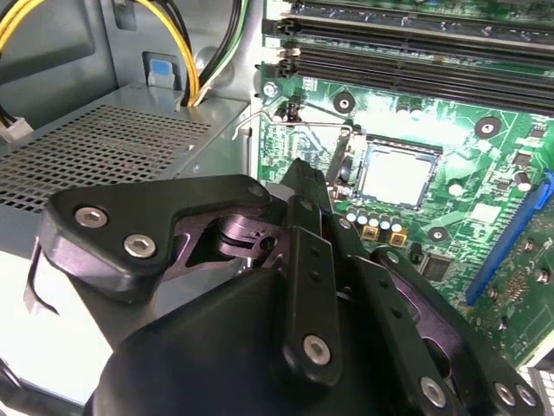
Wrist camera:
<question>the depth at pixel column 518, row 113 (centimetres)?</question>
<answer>Around 16.9 centimetres.</answer>
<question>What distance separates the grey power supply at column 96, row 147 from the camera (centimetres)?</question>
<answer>Around 16.2 centimetres.</answer>
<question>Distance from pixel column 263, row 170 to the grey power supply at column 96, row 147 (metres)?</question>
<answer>Around 0.105 metres.</answer>
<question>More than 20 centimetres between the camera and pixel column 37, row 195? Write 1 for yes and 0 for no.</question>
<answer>0</answer>
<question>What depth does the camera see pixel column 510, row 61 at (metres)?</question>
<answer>Around 0.153 metres.</answer>
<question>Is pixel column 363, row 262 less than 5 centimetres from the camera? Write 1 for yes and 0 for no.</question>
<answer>0</answer>
